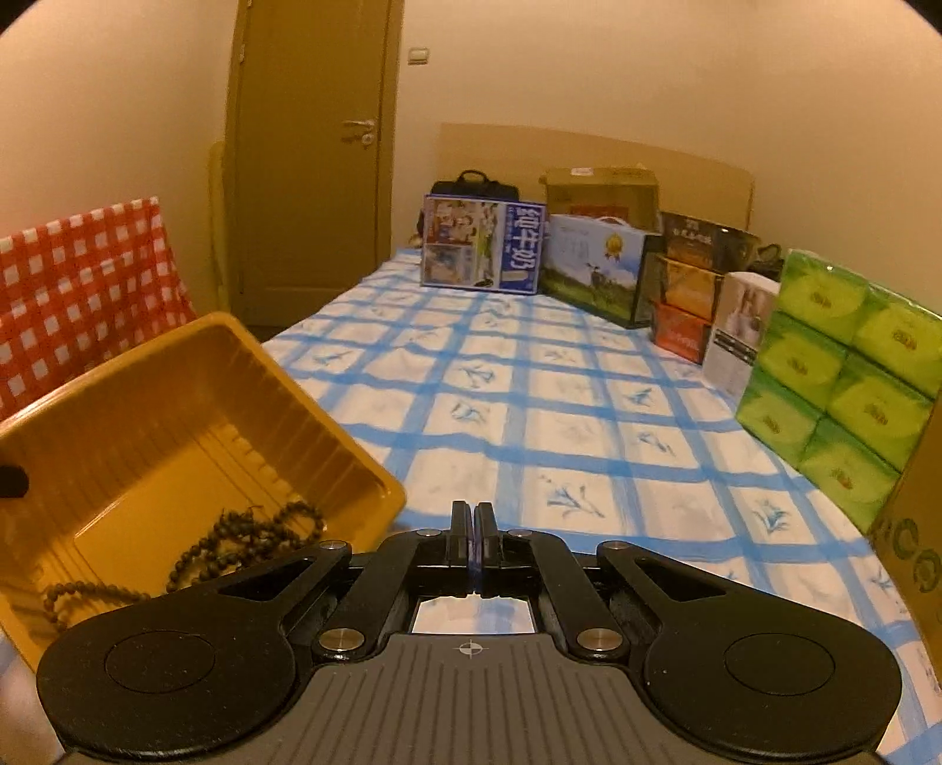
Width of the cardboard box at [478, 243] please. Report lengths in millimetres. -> 279mm.
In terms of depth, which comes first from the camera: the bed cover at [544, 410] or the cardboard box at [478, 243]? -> The bed cover.
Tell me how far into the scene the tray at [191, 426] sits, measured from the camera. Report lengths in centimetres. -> 30.3cm.
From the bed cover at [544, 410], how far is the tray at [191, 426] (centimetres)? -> 38.8cm.
